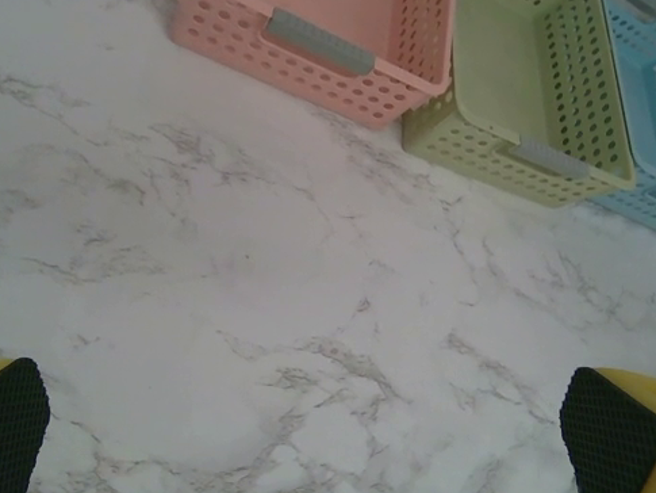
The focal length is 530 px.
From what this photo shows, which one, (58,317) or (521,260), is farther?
(521,260)

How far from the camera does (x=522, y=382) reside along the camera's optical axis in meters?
0.458

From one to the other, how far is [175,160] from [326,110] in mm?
145

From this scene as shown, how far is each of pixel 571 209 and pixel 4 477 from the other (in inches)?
22.88

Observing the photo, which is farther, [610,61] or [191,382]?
[610,61]

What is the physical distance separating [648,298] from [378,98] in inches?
15.37

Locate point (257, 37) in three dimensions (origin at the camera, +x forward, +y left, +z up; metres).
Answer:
(0.364, 0.050, 0.147)

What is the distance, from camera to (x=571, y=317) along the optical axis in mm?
514

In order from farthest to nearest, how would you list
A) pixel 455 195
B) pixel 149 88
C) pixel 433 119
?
pixel 455 195
pixel 433 119
pixel 149 88

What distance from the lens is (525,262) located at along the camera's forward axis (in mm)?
509

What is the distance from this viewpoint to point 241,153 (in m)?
0.392

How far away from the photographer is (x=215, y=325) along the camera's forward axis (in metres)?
0.343

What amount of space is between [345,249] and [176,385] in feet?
0.533

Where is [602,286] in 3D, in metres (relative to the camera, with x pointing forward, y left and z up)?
(0.554, -0.281, -0.041)

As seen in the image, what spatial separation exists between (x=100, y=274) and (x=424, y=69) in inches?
11.64

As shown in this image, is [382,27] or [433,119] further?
[382,27]

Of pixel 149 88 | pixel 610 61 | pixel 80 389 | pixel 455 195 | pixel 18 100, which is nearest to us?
pixel 80 389

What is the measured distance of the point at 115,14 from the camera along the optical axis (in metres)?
0.376

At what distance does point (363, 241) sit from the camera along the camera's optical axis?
42.2 cm

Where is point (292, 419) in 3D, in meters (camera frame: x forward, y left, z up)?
(0.349, 0.023, -0.113)

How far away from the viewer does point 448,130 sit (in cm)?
43.1

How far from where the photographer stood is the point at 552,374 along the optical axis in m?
0.478

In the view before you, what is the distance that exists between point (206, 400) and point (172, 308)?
61 millimetres
